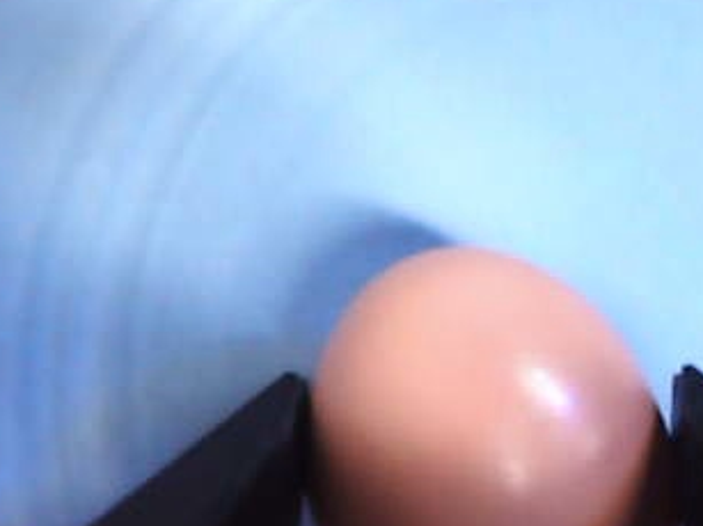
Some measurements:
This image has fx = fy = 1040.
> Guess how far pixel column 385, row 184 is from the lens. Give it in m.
Its depth is about 0.168 metres.
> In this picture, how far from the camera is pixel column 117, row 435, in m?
I'd estimate 0.151 metres.
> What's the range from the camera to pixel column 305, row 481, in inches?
Depth: 4.8 inches.
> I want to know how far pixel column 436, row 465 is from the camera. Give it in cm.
Looks like 11.6 centimetres.
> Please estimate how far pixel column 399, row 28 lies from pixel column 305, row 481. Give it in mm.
I'd say 83 millimetres.
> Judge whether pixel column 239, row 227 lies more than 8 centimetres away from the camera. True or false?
True.
